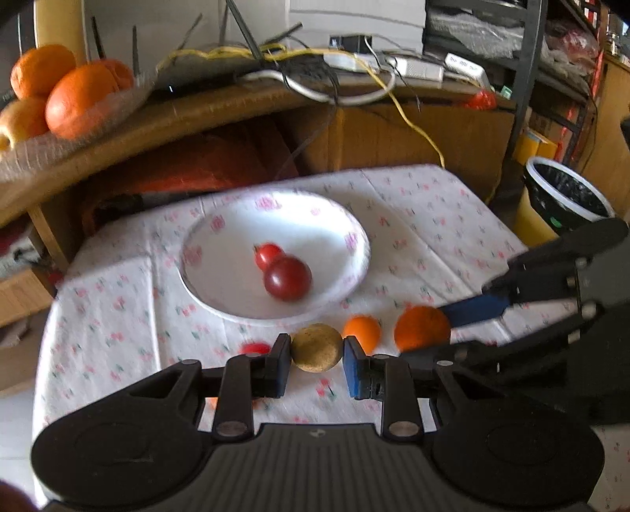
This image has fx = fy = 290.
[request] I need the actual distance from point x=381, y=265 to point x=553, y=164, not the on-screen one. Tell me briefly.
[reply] roughly 67 centimetres
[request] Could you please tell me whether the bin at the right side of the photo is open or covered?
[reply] The bin is open at the top, with a dark liner inside it.
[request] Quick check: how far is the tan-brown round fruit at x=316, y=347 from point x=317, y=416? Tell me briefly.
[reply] roughly 9 centimetres
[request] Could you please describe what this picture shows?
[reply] A black gripper holds a small round golden-brown object in front of a table with a floral cloth, where a white plate holds two red tomato-like items, a few orange and red round items lie nearby, another black robotic arm reaches in from the right, and a wooden shelf with oranges and cables stands behind.
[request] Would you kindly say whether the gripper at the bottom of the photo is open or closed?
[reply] The gripper is partly open, with its jaws closed around a small round golden-brown object.
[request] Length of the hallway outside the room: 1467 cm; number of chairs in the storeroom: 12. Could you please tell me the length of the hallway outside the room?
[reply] The hallway outside the room is 1467 cm long.
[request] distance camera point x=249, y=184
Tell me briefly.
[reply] Point x=249, y=184 sits about 39 centimetres away.
